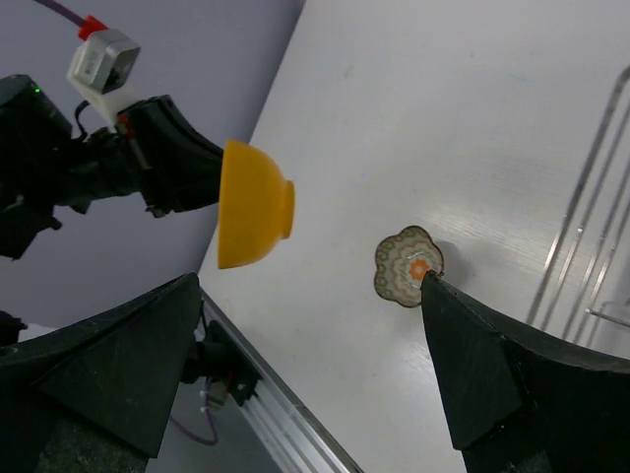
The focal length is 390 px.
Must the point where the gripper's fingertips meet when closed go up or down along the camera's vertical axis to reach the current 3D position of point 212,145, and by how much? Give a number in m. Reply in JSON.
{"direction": "up", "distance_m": 0.103}

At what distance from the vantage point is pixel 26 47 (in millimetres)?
658

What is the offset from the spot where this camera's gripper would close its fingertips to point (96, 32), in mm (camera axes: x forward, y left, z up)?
(153, 173, 179)

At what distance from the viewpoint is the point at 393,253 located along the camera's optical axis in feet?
1.66

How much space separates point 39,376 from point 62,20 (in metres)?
0.83

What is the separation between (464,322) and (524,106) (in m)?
0.43

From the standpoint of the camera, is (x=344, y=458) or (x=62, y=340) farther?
(x=344, y=458)

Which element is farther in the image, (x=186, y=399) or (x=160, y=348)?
(x=186, y=399)

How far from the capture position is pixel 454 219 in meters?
0.47

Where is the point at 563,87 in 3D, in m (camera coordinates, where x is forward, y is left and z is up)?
(0.416, -0.262, 0.160)

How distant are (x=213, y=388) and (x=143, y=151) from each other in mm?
535

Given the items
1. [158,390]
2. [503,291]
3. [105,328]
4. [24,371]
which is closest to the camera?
[24,371]

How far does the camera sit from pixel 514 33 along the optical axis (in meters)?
0.47

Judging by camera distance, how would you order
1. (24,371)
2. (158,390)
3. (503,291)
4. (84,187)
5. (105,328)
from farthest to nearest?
(503,291)
(84,187)
(158,390)
(105,328)
(24,371)

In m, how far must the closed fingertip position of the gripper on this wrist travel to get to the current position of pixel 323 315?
0.46

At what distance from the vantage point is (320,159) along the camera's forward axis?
0.69 metres

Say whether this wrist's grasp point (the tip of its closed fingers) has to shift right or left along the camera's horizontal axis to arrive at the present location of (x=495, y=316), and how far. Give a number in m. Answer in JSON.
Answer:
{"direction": "right", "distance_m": 0.050}

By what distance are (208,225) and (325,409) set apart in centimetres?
56.2

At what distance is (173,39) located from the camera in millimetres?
783

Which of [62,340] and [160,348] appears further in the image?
[160,348]

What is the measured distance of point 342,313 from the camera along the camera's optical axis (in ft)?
1.87

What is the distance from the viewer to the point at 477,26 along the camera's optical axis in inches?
20.29

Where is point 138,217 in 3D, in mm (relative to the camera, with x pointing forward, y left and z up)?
(850, 407, 39)

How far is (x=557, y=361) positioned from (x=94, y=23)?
38.2cm

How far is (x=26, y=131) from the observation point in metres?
0.32

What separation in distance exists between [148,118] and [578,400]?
349 mm

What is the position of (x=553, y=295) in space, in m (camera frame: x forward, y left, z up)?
(0.376, -0.227, -0.059)
